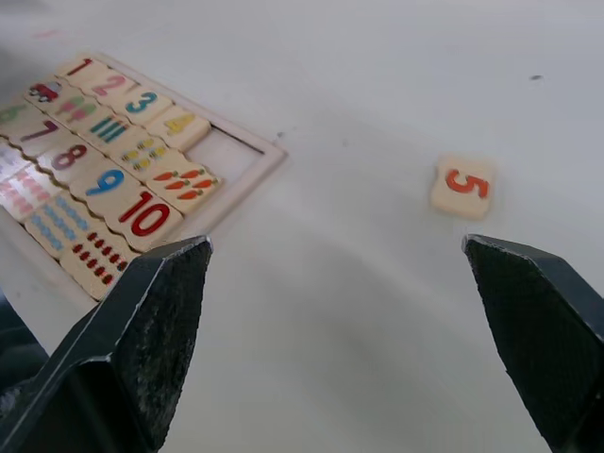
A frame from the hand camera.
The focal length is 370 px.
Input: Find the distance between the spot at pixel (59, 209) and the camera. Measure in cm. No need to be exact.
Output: 20 centimeters
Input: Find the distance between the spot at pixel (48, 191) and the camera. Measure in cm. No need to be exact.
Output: 21 centimeters
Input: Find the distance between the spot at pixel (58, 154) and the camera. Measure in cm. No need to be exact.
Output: 22 centimeters
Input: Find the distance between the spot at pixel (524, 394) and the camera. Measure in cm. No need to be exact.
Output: 8 centimeters
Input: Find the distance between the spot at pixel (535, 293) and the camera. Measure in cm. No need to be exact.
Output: 7 centimeters
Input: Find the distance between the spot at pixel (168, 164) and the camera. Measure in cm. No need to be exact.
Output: 21 centimeters
